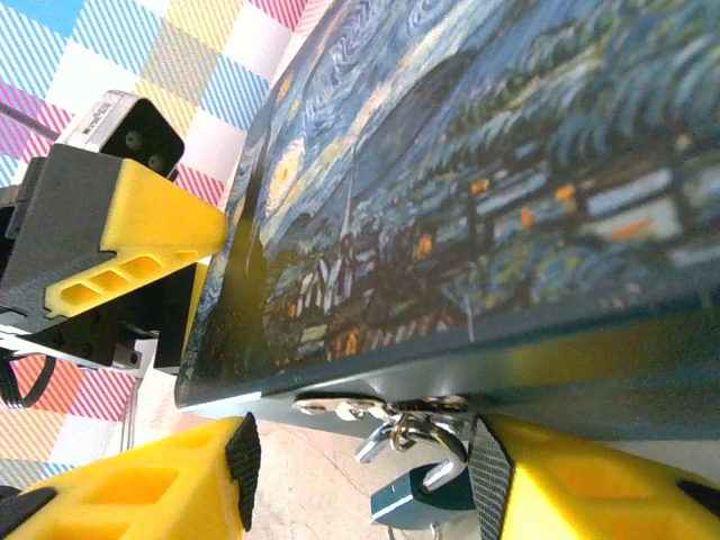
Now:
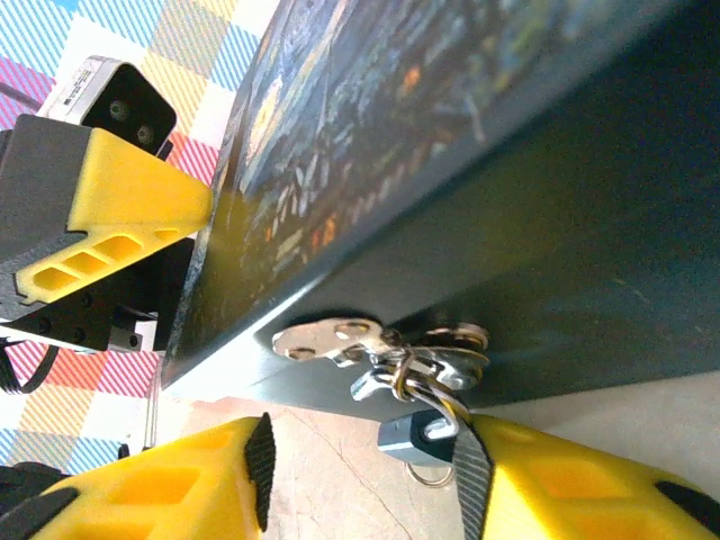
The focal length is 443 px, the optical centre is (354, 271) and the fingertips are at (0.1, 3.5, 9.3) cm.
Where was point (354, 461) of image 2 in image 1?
[350, 469]
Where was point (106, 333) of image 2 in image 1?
[111, 349]
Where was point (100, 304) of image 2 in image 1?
[106, 321]
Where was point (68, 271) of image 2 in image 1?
[92, 288]
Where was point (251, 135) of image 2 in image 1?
[271, 185]
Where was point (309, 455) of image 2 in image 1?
[303, 465]
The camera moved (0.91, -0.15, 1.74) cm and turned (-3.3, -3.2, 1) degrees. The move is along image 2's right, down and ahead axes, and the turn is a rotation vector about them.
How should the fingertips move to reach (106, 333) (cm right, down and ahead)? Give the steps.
In image 1: (111, 349)
Lens distortion: small
With the camera's turn undone = (111, 349) rotated by (3.3, 3.2, -1) degrees = (145, 325)
Parallax in x = 145 - 106 = 39 px
Pixels from centre = 145 - 354 = -209 px
Depth = (focal length * move right - pixels from centre * move ahead) / parallax = (443 * 0.91 - (-209) * 1.74) / 39 = (403.13 - (-363.66)) / 39 = 766.79 / 39 = 19.7 cm
Right of the camera = (x - centre x) * depth / focal length = (106 - 354) * 19.7 / 443 = -11.0 cm
Down from the camera = (y - centre y) * depth / focal length = (333 - 271) * 19.7 / 443 = 2.8 cm
Offset = (right, down, depth) - fingertips = (-11.0, 2.8, 19.7) - (0.1, 3.5, 9.3) = (-11.1, -0.7, 10.4) cm
If I closed now, would that point be between the fingertips? no
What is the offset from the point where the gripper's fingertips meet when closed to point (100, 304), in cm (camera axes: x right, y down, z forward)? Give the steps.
In image 1: (106, 321)
Lens distortion: small
With the camera's turn undone = (106, 321) rotated by (3.3, 3.2, -1) degrees = (139, 298)
Parallax in x = 139 - 100 = 39 px
Pixels from centre = 139 - 354 = -215 px
Depth = (focal length * move right - pixels from centre * move ahead) / parallax = (443 * 0.91 - (-215) * 1.74) / 39 = (403.13 - (-374.1)) / 39 = 777.23 / 39 = 19.9 cm
Right of the camera = (x - centre x) * depth / focal length = (100 - 354) * 19.9 / 443 = -11.4 cm
Down from the camera = (y - centre y) * depth / focal length = (304 - 271) * 19.9 / 443 = 1.5 cm
Offset = (right, down, depth) - fingertips = (-11.4, 1.5, 19.9) - (0.1, 3.5, 9.3) = (-11.5, -2.0, 10.6) cm
If I closed now, would that point be between the fingertips? no
